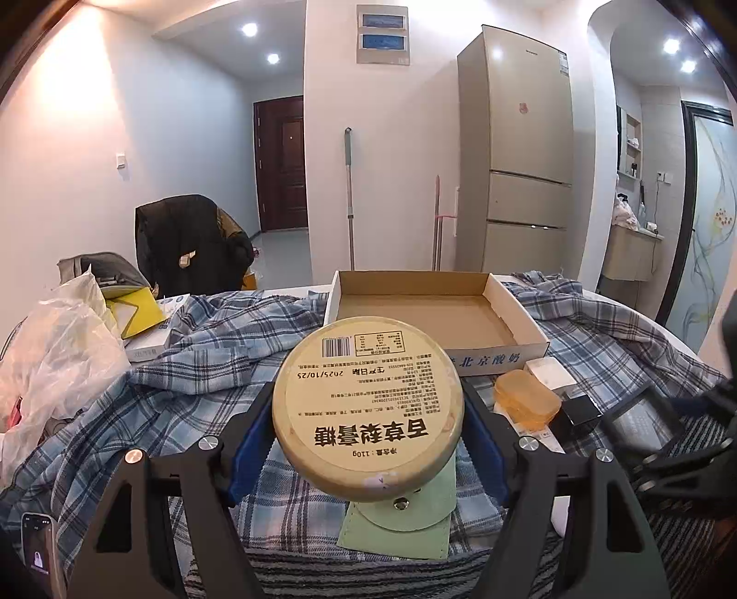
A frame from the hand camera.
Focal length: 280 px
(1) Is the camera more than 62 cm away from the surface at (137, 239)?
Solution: Yes
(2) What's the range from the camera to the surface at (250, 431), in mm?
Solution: About 77 mm
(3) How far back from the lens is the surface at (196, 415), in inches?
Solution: About 8.7 in
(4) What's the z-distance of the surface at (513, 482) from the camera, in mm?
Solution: About 58 mm
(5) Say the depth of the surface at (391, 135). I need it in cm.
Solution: About 143.7 cm
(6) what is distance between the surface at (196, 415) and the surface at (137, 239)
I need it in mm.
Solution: About 1434 mm
